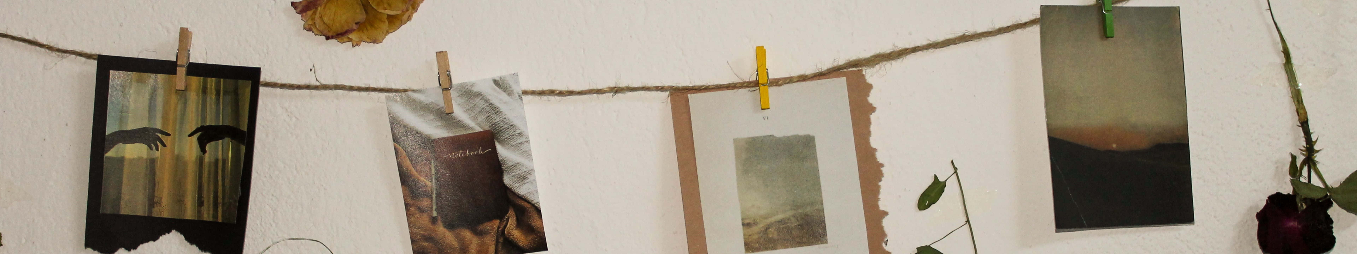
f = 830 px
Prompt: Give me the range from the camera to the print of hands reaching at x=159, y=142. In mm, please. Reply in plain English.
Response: In this image, the depth of the print of hands reaching at x=159, y=142 is roughly 472 millimetres.

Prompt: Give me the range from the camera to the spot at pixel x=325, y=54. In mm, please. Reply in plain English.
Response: In this image, the depth of the spot at pixel x=325, y=54 is roughly 469 millimetres.

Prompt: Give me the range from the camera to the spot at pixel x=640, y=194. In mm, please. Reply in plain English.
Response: In this image, the depth of the spot at pixel x=640, y=194 is roughly 462 millimetres.

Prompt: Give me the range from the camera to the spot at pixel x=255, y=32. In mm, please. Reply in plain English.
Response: In this image, the depth of the spot at pixel x=255, y=32 is roughly 471 millimetres.

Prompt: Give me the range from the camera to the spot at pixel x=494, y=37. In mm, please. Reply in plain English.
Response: In this image, the depth of the spot at pixel x=494, y=37 is roughly 461 millimetres.

